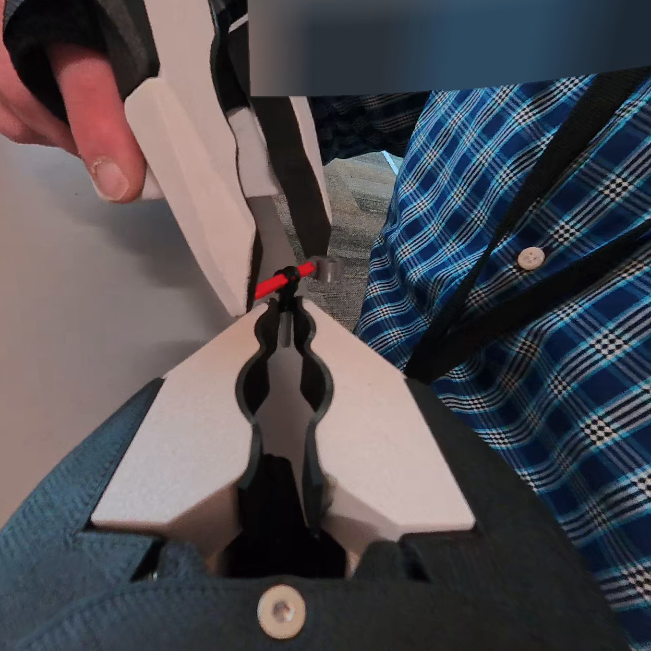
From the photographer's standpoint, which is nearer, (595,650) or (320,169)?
(595,650)

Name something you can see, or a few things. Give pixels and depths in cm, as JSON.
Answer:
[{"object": "black connector", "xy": [292, 278], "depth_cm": 14.1}]

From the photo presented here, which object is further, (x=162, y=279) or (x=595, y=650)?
(x=162, y=279)

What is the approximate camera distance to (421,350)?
8.80 inches

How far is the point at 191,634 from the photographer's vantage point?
44mm

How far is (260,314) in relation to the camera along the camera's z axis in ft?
0.396

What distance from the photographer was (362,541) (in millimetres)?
68

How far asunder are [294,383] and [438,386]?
0.294 feet

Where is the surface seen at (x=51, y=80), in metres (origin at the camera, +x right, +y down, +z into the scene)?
(-0.083, -0.074, 0.112)

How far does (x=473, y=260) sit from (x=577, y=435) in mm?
99

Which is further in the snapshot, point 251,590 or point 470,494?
point 470,494

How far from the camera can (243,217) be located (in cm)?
11.1

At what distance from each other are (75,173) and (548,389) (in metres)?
0.330

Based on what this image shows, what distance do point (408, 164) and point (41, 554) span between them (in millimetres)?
291

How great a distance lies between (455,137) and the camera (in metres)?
0.246

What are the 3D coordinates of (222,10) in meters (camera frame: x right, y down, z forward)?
(-0.039, -0.115, 0.144)

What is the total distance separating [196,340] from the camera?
23.9 cm

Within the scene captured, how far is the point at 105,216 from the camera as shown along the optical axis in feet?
0.866
